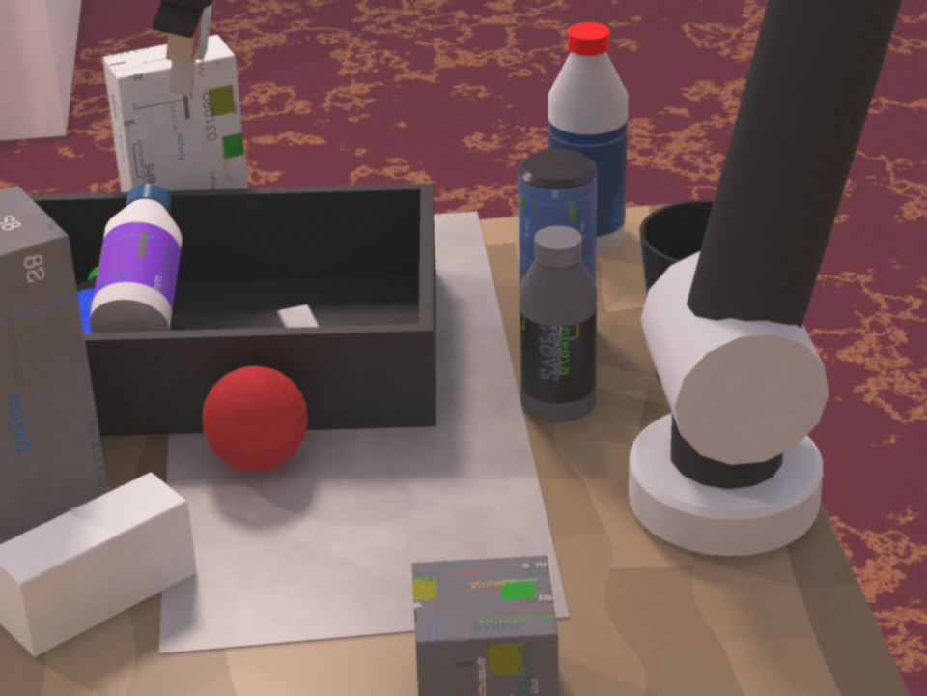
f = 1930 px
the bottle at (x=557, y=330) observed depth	1.23 metres
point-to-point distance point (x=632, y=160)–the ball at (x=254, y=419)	1.93 metres
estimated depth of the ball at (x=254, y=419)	1.19 metres
